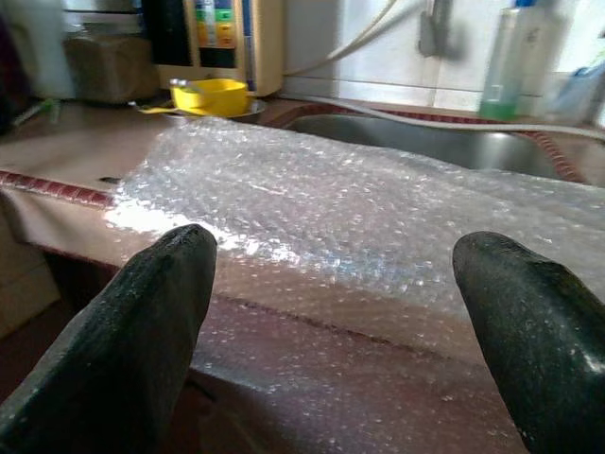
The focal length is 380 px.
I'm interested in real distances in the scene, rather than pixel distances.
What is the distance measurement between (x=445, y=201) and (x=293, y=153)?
0.502ft

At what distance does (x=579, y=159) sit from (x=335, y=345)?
430 mm

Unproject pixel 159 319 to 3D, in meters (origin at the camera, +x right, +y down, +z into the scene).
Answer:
(-0.025, 0.017, 0.067)

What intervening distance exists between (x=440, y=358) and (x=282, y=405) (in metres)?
0.233

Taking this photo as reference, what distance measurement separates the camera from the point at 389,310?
0.841 feet

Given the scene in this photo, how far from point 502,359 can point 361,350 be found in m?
0.230

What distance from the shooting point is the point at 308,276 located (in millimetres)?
269

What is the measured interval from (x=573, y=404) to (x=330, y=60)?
0.796 m

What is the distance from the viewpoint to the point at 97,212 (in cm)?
35.0

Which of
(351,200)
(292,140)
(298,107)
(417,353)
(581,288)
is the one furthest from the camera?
(298,107)

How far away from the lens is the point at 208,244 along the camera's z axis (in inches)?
3.74

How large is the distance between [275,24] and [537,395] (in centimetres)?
73.8

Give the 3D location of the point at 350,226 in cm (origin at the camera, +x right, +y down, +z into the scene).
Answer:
(3.8, 0.4, 28.4)

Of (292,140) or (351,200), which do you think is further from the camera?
(292,140)

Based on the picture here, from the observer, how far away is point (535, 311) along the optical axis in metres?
0.067

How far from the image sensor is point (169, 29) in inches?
26.35

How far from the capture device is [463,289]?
99mm

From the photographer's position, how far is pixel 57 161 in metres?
0.432

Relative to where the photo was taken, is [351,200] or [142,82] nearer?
[351,200]

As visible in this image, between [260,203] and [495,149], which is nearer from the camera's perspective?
[260,203]

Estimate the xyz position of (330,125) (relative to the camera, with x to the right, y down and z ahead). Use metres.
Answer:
(0.059, -0.186, 0.735)

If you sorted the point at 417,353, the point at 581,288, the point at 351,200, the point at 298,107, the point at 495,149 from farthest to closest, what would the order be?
the point at 298,107 > the point at 495,149 > the point at 351,200 > the point at 417,353 > the point at 581,288

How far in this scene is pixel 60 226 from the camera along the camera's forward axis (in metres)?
0.385
